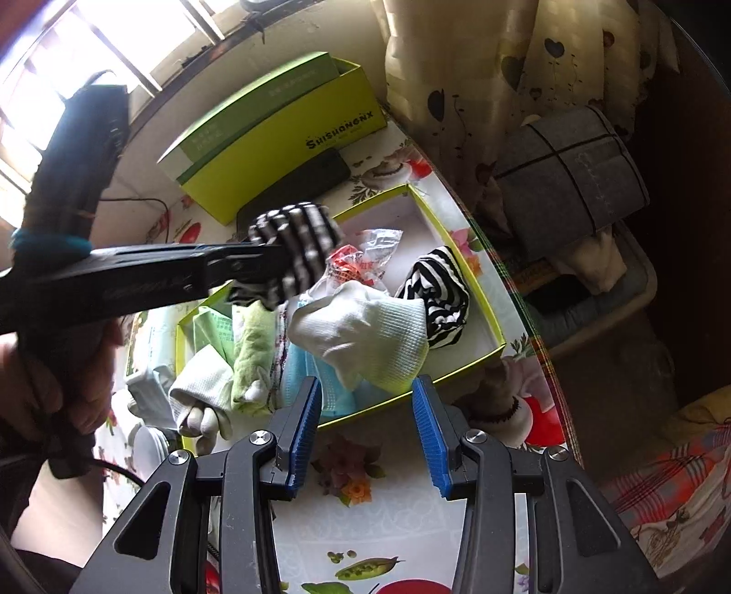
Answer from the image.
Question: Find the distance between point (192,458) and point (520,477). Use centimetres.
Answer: around 9.6 centimetres

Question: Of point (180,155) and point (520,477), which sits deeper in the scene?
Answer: point (180,155)

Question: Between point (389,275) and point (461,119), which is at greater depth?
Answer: point (461,119)

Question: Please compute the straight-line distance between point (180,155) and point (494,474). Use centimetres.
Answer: around 39.4 centimetres

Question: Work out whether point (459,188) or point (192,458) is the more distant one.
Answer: point (459,188)

